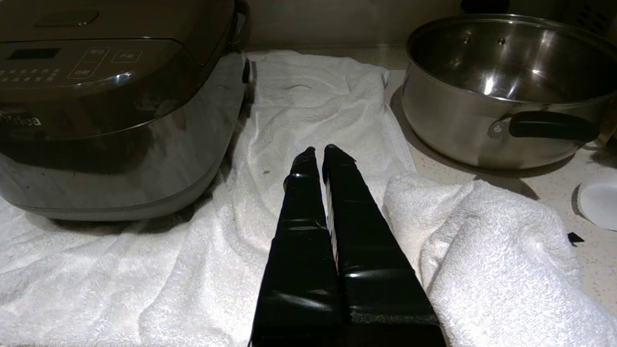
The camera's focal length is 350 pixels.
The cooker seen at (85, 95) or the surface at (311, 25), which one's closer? The cooker seen at (85, 95)
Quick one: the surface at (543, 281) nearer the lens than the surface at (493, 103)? Yes
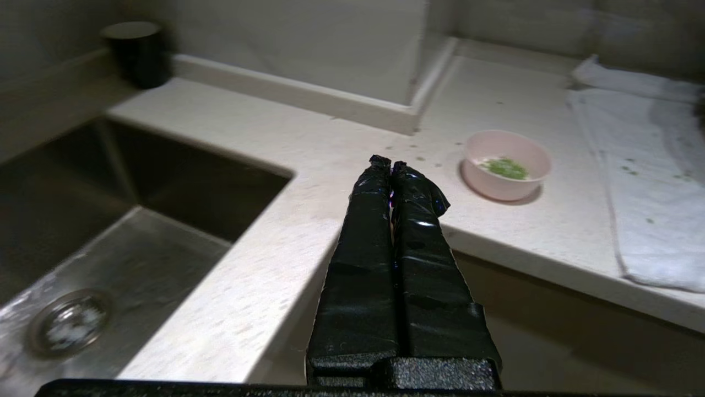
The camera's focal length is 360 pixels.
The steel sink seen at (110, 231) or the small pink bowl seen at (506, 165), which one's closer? The small pink bowl
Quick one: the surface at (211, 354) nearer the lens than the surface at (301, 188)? Yes
